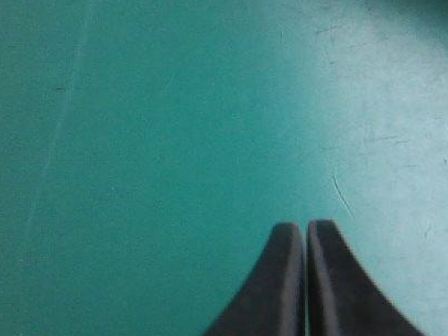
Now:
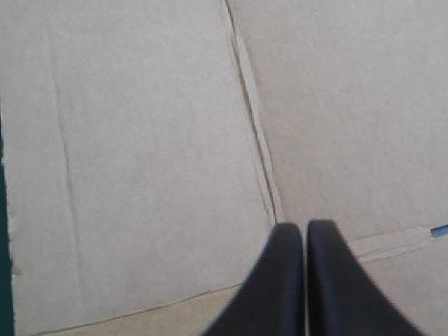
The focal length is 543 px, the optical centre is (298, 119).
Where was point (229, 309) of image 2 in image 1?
on the gripper
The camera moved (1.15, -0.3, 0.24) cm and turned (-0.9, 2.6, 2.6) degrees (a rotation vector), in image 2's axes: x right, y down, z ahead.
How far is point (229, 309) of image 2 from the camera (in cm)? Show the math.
Match in image 1: it moves with the camera, so can't triangulate
Estimated depth ~ 8.2 cm
